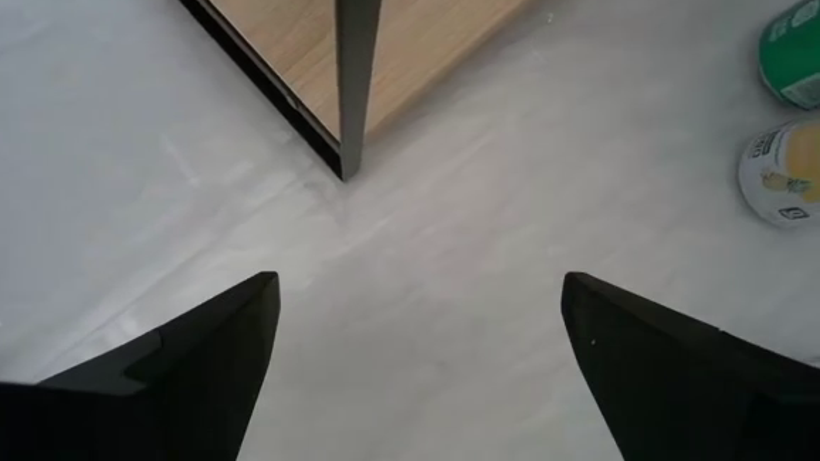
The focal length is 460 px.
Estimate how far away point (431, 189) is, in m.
0.239
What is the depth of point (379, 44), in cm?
19.9
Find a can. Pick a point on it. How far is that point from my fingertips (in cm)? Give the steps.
Where the fingertips would meet: at (418, 290), depth ≈ 11.0 cm
Can: at (792, 41), depth ≈ 23.7 cm
Forward = object depth − fingertip depth = 23.7 − 11.0 = 12.7 cm
Right of the fingertips ≈ 20.7 cm
Down from the fingertips ≈ -10.7 cm
Total distance = √(forward² + right² + down²) = √(12.7² + 20.7² + (-10.7)²) = 26.5 cm
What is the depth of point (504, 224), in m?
0.240
